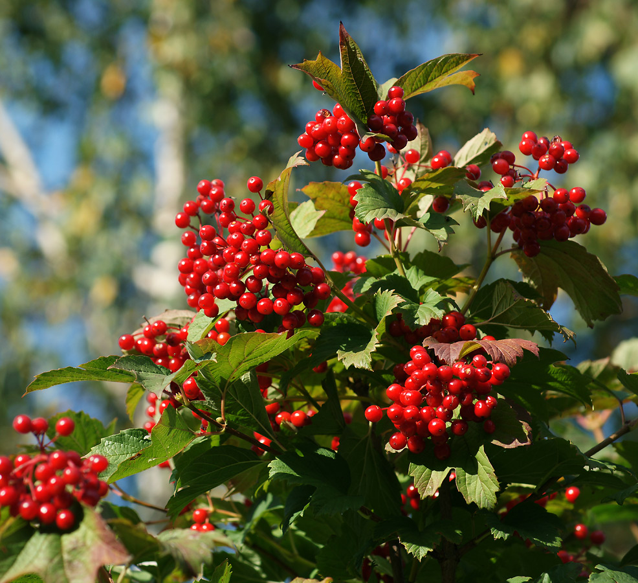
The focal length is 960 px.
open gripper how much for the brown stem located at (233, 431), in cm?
~0.4 centimeters
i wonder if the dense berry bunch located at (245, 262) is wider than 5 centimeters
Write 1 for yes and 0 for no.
1
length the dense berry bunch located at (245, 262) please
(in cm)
~10.0 centimeters
